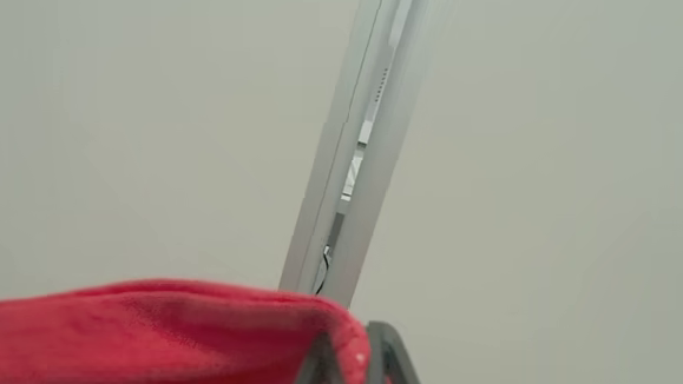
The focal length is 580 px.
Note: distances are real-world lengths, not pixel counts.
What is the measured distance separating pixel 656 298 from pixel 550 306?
10.1cm

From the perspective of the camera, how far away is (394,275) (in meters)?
0.587

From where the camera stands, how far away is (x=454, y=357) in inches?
22.84

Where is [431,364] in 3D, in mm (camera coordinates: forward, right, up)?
(581, 91, -177)

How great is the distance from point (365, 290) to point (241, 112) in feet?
0.719

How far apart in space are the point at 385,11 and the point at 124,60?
26.5cm

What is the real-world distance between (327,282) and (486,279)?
6.33 inches

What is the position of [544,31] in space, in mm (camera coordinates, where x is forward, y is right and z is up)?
(570, 194, 153)

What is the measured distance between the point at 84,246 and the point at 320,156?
26.4cm

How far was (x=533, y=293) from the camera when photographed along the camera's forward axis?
0.570m

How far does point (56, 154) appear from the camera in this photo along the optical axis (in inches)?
23.80

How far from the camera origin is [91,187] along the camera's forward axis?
0.603 meters

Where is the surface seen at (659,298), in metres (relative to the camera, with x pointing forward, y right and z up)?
(0.554, 0.309, -0.104)

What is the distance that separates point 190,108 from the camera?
1.957 feet

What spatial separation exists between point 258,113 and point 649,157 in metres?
0.381

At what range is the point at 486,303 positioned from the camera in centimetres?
57.6

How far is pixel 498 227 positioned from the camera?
0.574m

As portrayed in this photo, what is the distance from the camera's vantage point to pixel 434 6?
1.915 ft
